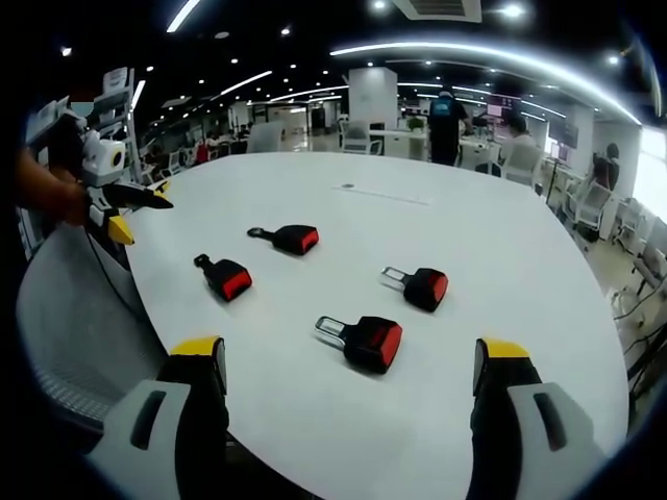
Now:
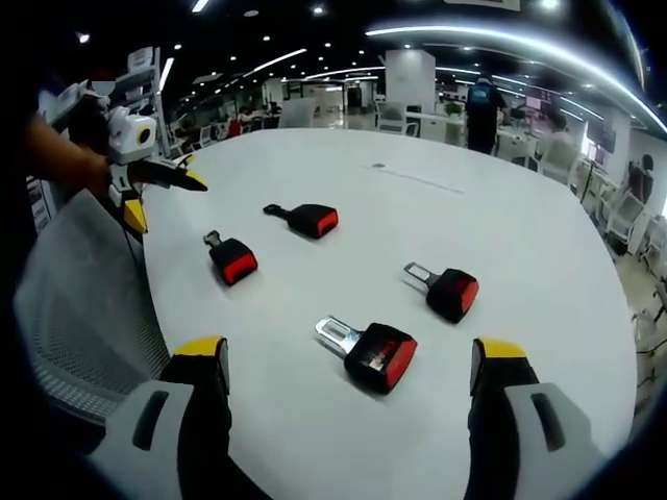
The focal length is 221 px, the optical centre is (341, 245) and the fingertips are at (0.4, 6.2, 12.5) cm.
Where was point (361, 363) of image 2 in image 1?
[359, 348]
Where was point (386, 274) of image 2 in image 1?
[365, 279]
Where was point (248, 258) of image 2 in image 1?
[243, 276]
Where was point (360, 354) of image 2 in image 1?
[357, 342]
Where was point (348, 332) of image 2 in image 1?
[343, 328]
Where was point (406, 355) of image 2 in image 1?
[395, 339]
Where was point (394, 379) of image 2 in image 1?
[389, 358]
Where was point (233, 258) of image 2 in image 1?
[230, 276]
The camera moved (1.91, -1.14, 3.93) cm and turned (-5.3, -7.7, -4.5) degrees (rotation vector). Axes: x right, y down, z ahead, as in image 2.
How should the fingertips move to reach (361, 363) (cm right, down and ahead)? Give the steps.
In image 1: (359, 348)
Lens distortion: too large to triangulate
Depth ~ 14.8 cm
Right of the camera ~ 1.5 cm
Down from the camera ~ 8.8 cm
From the fingertips = (right, down, depth) - fingertips = (1.5, 8.8, 14.8) - (0.4, 6.2, 12.5) = (1.1, 2.6, 2.3) cm
Would closing now pinch that exact spot? no
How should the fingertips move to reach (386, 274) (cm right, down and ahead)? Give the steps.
In image 1: (365, 279)
Lens distortion: small
Corrected for the turn = (365, 279) rotated by (5.3, 7.7, 4.5) degrees = (393, 262)
Shift in y = 262 - 274 = -12 px
Pixels from centre = 262 - 245 = 17 px
Depth = (focal length * move down - pixels from centre * move ahead) / shift = (221 * (-1.14) - 17 * 3.93) / (-12) = (-251.94 - 66.81) / (-12) = -318.75 / (-12) = 26.6 cm
Right of the camera = (x - centre x) * depth / focal length = (386 - 341) * 26.6 / 221 = 5.4 cm
Down from the camera = (y - centre y) * depth / focal length = (274 - 245) * 26.6 / 221 = 3.5 cm
From the fingertips = (right, down, depth) - fingertips = (5.4, 3.5, 26.6) - (0.4, 6.2, 12.5) = (5.0, -2.7, 14.1) cm
Would closing now pinch that exact spot? no
